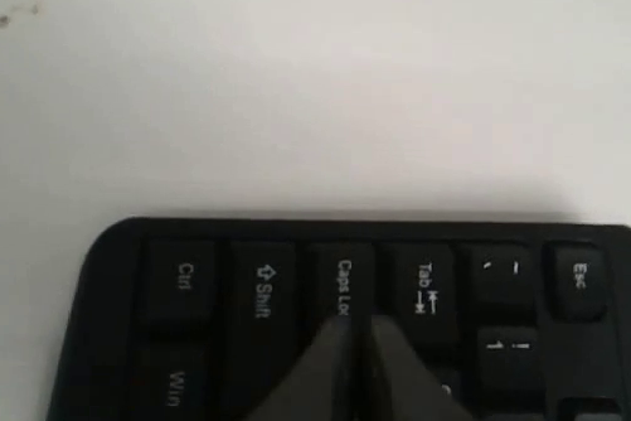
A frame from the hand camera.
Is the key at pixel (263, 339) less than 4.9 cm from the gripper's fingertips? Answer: yes
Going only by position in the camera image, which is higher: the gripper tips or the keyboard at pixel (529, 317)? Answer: the keyboard at pixel (529, 317)
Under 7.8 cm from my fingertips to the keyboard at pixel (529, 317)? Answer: yes
